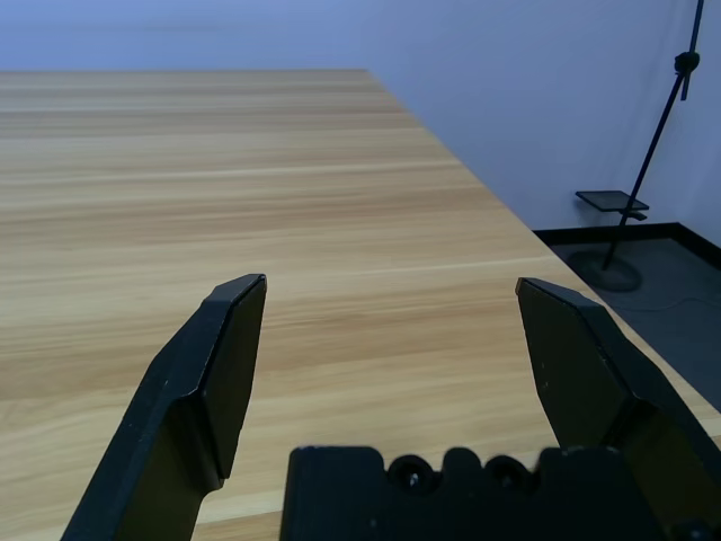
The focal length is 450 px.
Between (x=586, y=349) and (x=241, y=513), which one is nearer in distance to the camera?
(x=586, y=349)

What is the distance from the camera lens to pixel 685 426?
0.232ft

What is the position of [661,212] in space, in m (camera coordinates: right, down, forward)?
(1.071, -0.205, 1.535)

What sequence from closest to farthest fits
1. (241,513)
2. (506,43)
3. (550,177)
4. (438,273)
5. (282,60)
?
(241,513)
(438,273)
(282,60)
(506,43)
(550,177)

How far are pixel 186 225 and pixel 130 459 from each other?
32.4 cm

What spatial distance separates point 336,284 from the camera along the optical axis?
0.311 metres

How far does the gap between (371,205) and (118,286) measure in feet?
0.707

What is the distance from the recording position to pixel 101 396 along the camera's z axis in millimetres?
223

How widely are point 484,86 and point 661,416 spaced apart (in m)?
1.207

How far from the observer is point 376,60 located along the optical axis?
1012 mm

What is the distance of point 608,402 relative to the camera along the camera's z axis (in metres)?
0.081

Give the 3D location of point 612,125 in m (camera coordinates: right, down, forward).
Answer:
(0.762, -0.430, 1.303)

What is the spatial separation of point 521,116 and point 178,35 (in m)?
0.876

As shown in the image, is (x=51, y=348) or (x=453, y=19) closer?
(x=51, y=348)

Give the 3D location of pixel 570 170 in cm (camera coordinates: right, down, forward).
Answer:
(66.5, -30.9, 136.2)

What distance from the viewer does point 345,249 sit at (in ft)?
1.138

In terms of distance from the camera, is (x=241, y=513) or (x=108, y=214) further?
(x=108, y=214)

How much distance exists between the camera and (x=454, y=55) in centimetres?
106.9

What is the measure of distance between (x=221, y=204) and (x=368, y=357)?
0.722 ft

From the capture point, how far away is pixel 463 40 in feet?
3.458

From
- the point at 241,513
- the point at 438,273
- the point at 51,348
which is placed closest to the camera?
the point at 241,513

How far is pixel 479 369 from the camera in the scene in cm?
24.7

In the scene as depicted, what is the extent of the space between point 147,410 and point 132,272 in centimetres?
26.8
